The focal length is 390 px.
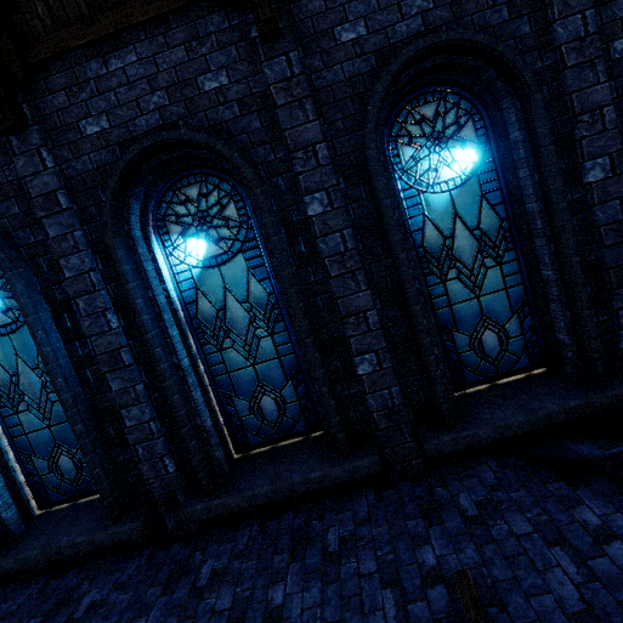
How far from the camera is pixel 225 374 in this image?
5.20 m

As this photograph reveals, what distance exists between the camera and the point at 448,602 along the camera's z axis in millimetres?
3241

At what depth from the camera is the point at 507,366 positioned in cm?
502

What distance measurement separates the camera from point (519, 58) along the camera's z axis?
3783 mm

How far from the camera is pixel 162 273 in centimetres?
490

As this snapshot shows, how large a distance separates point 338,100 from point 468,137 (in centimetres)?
164

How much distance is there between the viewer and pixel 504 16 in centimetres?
397

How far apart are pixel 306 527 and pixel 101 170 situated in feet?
15.7

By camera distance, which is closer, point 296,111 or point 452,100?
point 296,111

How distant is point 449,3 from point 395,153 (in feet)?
5.05

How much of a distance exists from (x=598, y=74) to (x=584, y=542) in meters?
4.53

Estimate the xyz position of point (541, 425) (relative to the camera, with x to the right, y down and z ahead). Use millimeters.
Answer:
(2555, 1264, 4335)

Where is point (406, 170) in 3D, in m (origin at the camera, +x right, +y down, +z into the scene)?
(1.15, -1.71, 4.65)

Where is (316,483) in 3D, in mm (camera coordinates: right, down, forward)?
(60, 1998, 4572)

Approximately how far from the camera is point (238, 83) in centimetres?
419

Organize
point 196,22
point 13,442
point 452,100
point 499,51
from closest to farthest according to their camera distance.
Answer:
point 499,51
point 196,22
point 452,100
point 13,442

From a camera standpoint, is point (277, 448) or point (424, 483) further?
point (277, 448)

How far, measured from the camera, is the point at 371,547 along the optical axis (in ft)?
13.3

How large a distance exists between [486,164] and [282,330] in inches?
127

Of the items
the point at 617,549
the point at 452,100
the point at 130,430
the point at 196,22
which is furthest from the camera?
the point at 130,430

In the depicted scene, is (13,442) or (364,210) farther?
(13,442)

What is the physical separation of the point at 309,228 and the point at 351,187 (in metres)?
0.66

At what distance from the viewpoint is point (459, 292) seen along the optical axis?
192 inches
